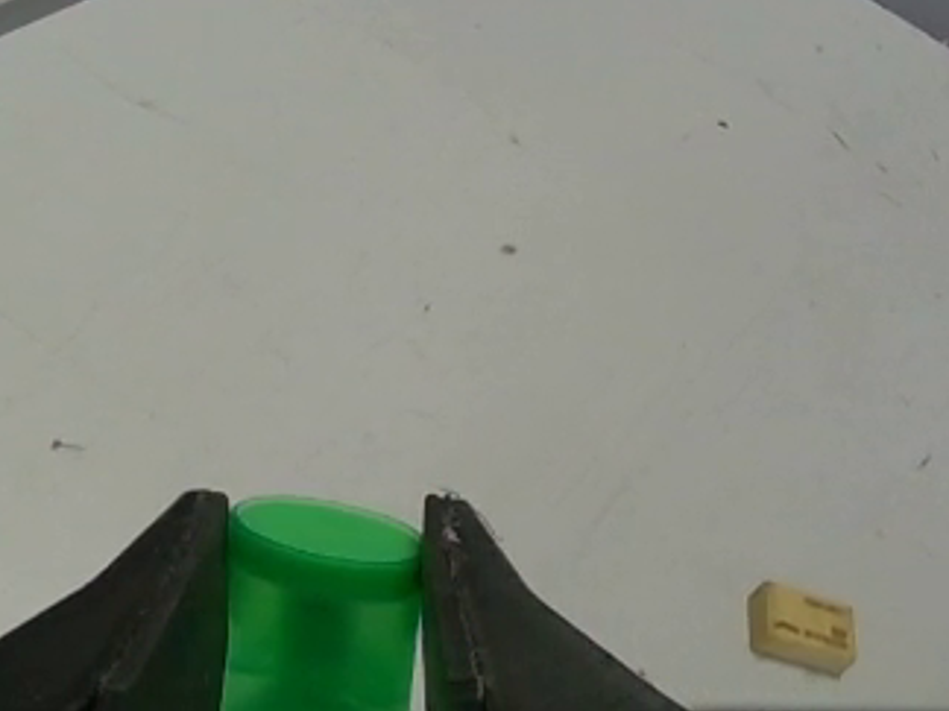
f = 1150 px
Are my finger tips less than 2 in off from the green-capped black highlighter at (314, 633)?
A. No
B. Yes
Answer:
B
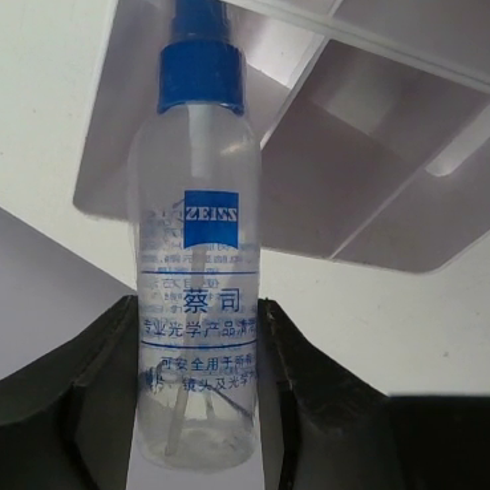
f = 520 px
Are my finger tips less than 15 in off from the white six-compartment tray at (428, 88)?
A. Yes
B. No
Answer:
A
